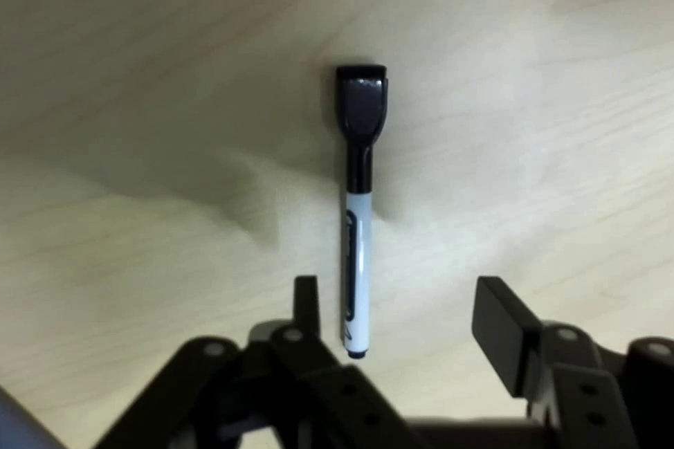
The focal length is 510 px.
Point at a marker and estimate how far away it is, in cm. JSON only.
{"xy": [362, 81], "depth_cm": 18.2}
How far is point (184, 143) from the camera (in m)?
0.193
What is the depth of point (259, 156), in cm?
19.8
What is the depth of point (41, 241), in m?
0.201
